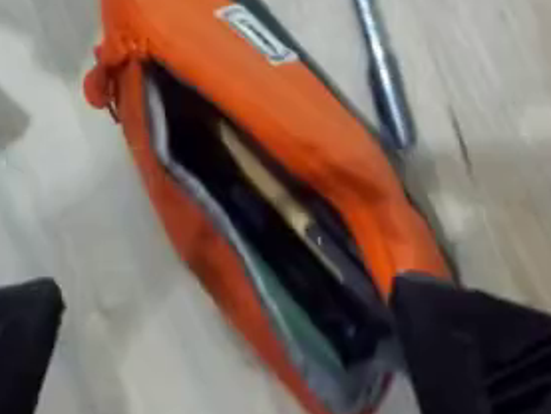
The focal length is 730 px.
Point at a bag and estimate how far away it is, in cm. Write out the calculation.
Pixel: (295, 223)
Endpoints: (173, 243), (352, 109)
Span in pixels = √((352 − 173)² + (243 − 109)²) = 224 px
True span ≈ 9.5 cm
Distance = focal length × true span / span in pixels = 730 × 9.5 / 224 = 31.0 cm
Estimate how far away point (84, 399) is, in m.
0.425
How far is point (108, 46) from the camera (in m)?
0.298
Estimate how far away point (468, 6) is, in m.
0.333
